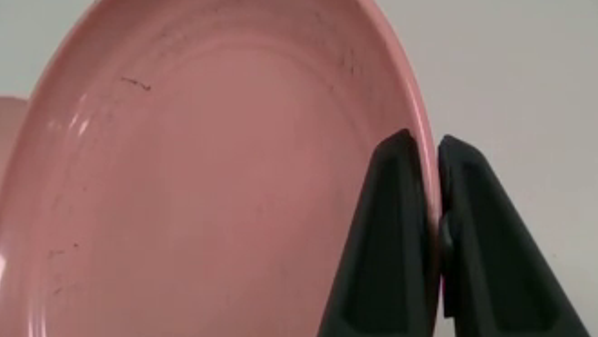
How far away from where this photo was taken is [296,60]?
0.153m

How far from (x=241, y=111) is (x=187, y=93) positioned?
2.1cm

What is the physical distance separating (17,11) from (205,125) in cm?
51.6

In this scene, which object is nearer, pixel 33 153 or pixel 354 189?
pixel 354 189

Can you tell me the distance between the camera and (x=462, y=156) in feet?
0.348

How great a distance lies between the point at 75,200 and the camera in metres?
0.195

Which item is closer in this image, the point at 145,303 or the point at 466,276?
the point at 466,276

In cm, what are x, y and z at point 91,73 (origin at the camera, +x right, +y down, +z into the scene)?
(-6.2, -2.9, 19.0)

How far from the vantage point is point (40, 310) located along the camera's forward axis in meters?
0.194

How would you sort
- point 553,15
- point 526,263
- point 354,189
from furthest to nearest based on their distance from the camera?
point 553,15, point 354,189, point 526,263

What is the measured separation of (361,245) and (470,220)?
0.018 m

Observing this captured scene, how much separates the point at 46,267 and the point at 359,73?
12.1 cm

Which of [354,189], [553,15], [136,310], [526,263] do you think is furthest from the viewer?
[553,15]

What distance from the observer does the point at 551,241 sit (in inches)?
13.48

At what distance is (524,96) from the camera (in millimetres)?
443

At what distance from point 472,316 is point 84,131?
150 mm

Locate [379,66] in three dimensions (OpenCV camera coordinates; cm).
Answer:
(1.8, -2.2, 12.7)

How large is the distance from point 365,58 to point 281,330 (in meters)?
0.069

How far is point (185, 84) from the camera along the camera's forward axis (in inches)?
6.97

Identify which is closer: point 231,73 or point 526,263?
point 526,263

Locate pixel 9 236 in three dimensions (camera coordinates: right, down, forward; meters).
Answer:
(-0.088, 0.021, 0.198)

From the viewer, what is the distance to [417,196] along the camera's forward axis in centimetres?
9.9

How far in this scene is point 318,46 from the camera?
0.147m
